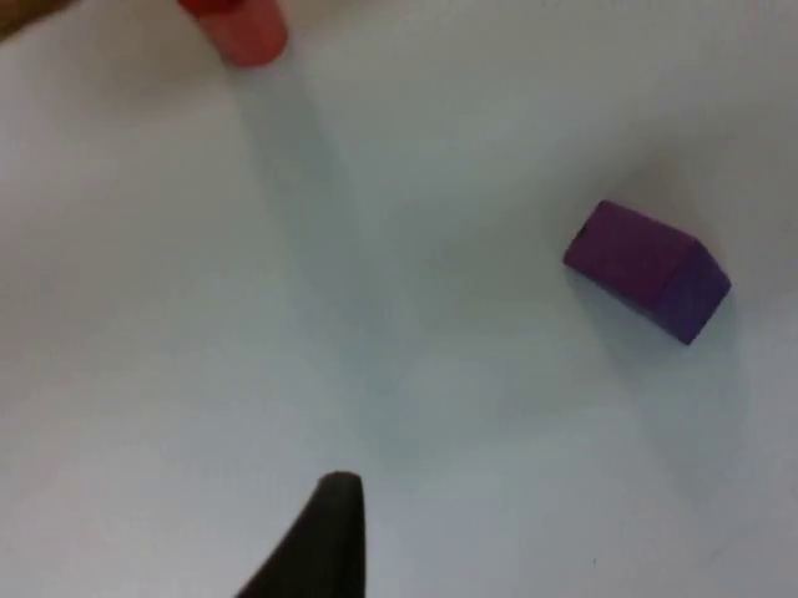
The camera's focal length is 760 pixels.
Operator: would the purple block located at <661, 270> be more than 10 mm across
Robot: yes
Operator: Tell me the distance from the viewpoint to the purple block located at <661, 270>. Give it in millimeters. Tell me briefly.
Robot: Looks like 248 mm.
